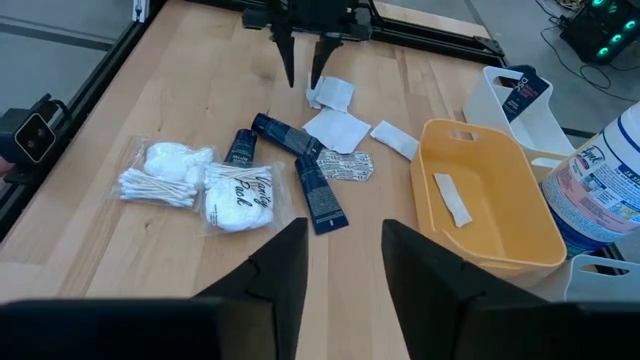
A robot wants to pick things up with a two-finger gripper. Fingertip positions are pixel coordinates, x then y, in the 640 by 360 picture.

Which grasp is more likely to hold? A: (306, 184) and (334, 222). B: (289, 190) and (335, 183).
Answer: B

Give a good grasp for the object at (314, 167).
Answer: [[295, 199], [331, 184]]

